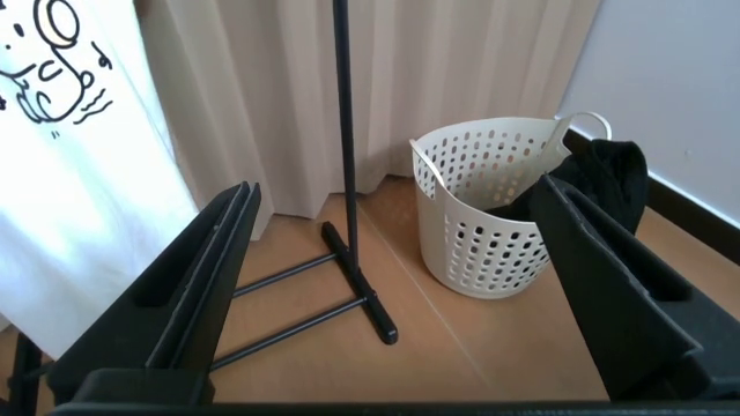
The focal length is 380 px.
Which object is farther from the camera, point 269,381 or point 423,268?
point 423,268

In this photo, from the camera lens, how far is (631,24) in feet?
3.533

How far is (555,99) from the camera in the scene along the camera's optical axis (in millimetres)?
1351

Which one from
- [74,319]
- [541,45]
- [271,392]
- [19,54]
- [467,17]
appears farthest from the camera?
[541,45]

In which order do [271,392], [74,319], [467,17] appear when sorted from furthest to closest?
1. [467,17]
2. [271,392]
3. [74,319]

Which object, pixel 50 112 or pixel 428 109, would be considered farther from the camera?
pixel 428 109

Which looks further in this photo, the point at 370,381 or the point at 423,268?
the point at 423,268

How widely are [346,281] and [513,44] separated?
833 millimetres

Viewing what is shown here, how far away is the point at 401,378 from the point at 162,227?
0.571 metres

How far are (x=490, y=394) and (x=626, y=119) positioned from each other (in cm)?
95.9

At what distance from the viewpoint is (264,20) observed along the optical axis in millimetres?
723

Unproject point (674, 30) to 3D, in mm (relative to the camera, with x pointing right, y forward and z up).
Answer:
(813, 992, 472)

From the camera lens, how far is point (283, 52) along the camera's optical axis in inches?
30.17

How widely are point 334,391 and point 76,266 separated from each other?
544 millimetres

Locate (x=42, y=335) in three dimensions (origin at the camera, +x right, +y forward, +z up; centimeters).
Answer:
(-38.8, 44.5, -15.2)

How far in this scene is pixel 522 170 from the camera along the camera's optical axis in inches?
40.69

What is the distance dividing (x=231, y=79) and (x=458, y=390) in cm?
81.7

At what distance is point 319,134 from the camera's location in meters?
0.988

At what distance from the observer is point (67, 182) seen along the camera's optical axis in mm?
445

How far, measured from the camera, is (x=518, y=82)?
1.215m

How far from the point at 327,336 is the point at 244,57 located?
0.650 metres

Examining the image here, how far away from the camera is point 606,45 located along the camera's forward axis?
1.159 metres

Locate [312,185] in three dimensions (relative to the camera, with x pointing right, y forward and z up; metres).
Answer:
(-0.152, 1.054, 0.065)
